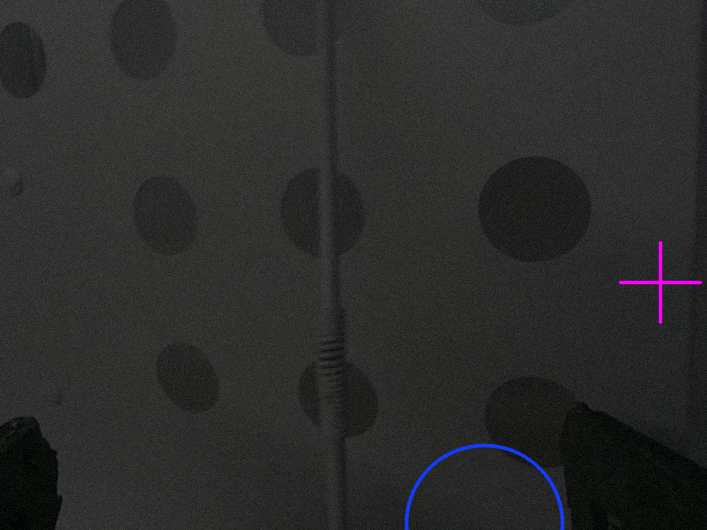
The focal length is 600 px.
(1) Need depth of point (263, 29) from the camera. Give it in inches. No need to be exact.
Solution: 5 inches
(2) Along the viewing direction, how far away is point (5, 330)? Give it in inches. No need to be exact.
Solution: 7 inches
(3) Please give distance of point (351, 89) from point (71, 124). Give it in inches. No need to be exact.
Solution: 3 inches
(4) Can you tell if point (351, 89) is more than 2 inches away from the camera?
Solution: yep
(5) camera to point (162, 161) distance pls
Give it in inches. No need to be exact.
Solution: 5 inches
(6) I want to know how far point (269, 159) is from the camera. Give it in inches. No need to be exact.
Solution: 5 inches
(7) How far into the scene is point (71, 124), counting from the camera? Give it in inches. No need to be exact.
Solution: 6 inches
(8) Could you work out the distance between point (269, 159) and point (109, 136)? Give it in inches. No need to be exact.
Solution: 2 inches
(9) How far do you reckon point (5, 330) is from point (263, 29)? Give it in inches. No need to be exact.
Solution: 5 inches
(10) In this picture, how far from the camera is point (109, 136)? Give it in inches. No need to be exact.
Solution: 6 inches
